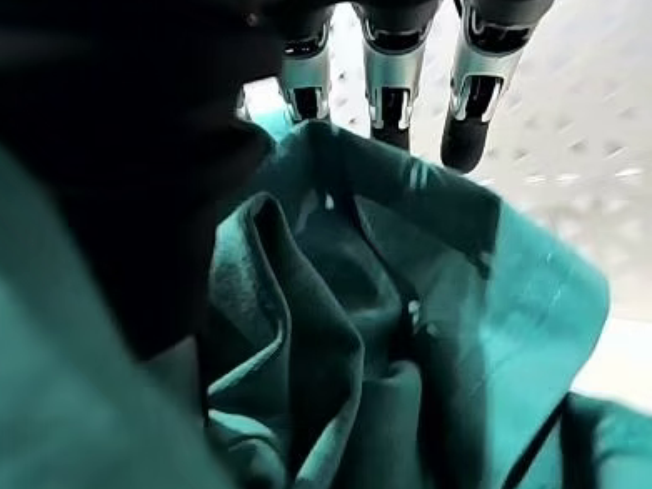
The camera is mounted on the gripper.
Q1. Is it the spot at (x=24, y=421) or the spot at (x=374, y=72) that's farther from the camera?
A1. the spot at (x=374, y=72)

Q2. Estimate the distance from the camera to the spot at (x=389, y=132).
A2. 18.2 cm

Q3. The spot at (x=471, y=256) — depth?
A3. 12.7 cm

Q4. Say the depth of the spot at (x=227, y=44).
A4. 6.5 cm

Q5. At what distance from the camera does the spot at (x=220, y=247) appear?
A5. 11.5 cm

Q6. What's the camera's distance to the spot at (x=199, y=282)?
A6. 7.3 cm

